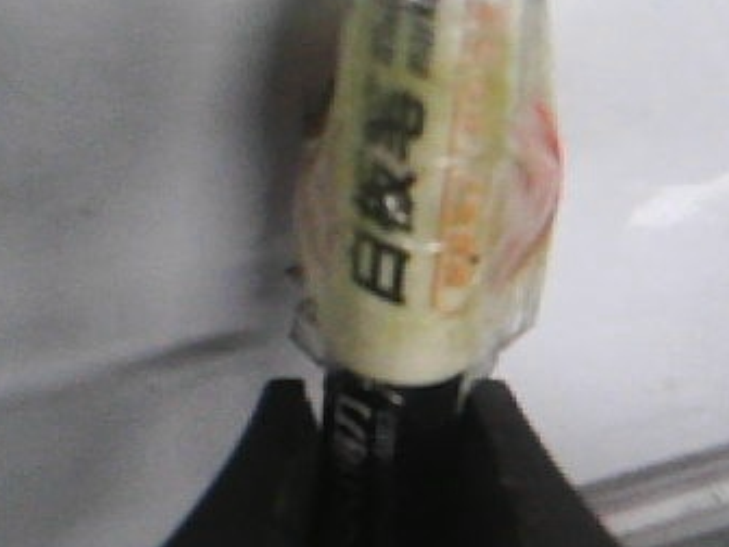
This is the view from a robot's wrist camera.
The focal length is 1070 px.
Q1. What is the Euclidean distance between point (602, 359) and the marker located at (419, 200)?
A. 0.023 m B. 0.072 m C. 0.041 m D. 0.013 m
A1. B. 0.072 m

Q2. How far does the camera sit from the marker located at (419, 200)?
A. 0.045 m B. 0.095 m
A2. B. 0.095 m

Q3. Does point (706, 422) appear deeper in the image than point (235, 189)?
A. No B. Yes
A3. B. Yes

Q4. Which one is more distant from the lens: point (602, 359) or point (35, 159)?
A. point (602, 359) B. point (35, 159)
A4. A. point (602, 359)

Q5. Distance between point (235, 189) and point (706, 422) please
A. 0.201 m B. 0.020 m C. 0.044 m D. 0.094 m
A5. D. 0.094 m

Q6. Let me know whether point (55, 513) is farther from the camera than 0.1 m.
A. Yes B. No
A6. A. Yes

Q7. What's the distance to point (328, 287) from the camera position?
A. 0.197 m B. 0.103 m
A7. B. 0.103 m

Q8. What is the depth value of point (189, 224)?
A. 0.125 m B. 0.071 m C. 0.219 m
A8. A. 0.125 m

